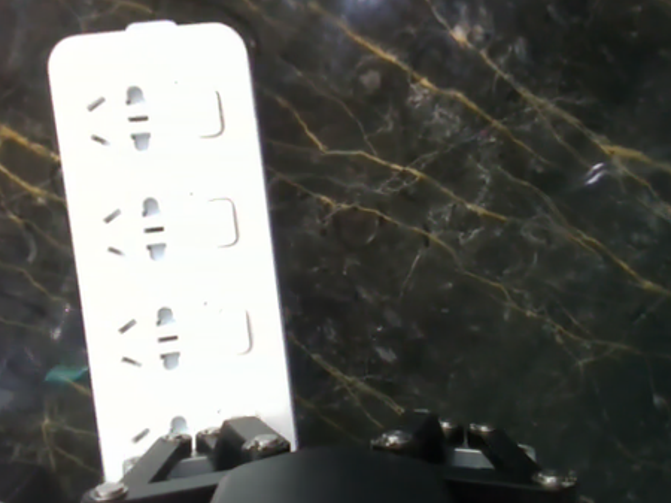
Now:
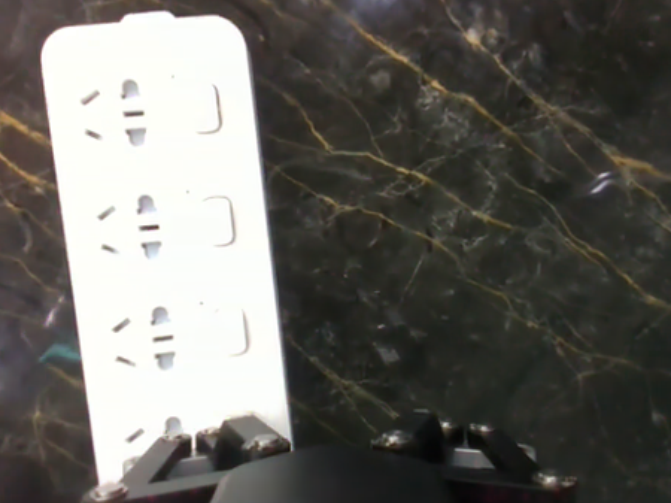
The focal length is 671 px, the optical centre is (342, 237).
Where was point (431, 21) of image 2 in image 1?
[418, 21]
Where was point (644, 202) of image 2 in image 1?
[637, 189]
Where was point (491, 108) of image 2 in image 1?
[480, 103]
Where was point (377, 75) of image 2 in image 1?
[367, 75]
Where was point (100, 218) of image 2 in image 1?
[106, 221]
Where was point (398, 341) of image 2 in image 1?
[400, 335]
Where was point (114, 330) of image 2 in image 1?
[120, 331]
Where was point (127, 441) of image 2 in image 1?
[133, 441]
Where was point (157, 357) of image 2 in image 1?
[162, 357]
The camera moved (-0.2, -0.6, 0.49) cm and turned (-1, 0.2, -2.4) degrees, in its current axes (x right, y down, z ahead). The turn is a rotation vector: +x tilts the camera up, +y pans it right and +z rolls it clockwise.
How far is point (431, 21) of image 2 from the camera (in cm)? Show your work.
Match in image 1: (418, 21)
Lens distortion: small
Without the rotation = (418, 21) rotated by (1, -0.2, 2.4) degrees = (425, 11)
Disparity in y = 11 - 21 = -10 px
Pixels from centre = 11 - 237 = -226 px
Depth = (focal length * move down - pixels from centre * move ahead) / disparity = (671 * (-0.6) - (-226) * 0.49) / (-10) = (-402.6 - (-110.74)) / (-10) = -291.86 / (-10) = 29.2 cm
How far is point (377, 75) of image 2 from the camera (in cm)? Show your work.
Match in image 1: (367, 75)
Lens distortion: small
Without the rotation = (367, 75) rotated by (1, -0.2, 2.4) degrees = (372, 64)
Disparity in y = 64 - 75 = -11 px
Pixels from centre = 64 - 237 = -173 px
Depth = (focal length * move down - pixels from centre * move ahead) / disparity = (671 * (-0.6) - (-173) * 0.49) / (-11) = (-402.6 - (-84.77)) / (-11) = -317.83 / (-11) = 28.9 cm
